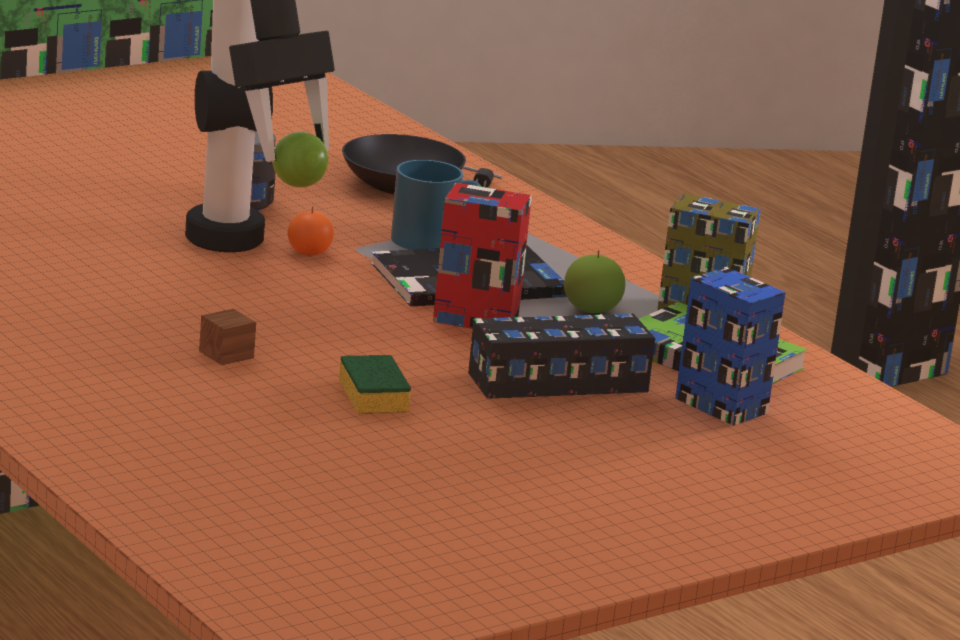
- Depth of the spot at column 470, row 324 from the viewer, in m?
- approx. 3.74 metres
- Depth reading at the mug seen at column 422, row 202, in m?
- approx. 3.95 metres
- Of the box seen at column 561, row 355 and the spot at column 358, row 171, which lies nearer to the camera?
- the box seen at column 561, row 355
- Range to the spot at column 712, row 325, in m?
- approx. 3.53 metres
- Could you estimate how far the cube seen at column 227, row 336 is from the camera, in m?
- approx. 3.55 metres
